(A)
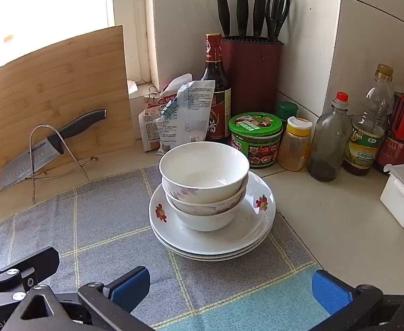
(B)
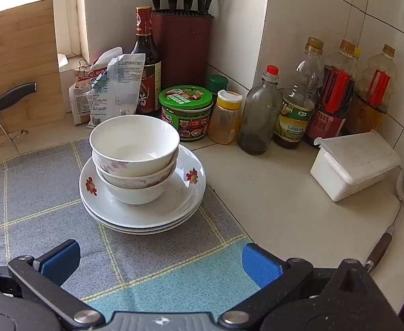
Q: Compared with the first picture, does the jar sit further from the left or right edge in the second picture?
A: right
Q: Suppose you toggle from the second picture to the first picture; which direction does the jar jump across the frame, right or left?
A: right
